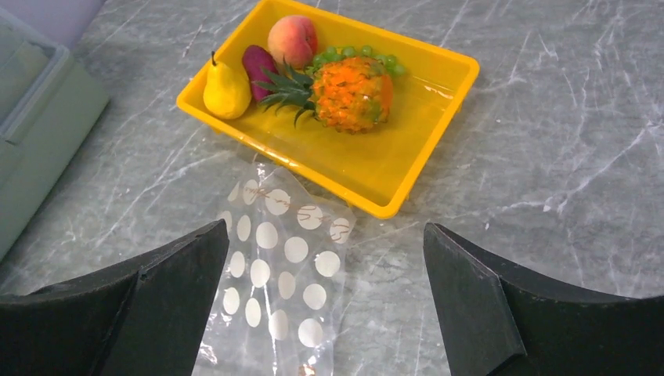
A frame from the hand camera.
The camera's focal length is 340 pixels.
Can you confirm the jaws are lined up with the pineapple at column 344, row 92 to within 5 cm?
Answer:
No.
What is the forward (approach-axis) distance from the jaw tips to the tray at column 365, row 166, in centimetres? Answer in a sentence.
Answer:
I'd say 24.7 cm.
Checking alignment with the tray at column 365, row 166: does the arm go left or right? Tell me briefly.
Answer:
My answer: right.
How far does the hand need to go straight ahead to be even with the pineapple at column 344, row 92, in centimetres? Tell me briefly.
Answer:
27.7 cm ahead.
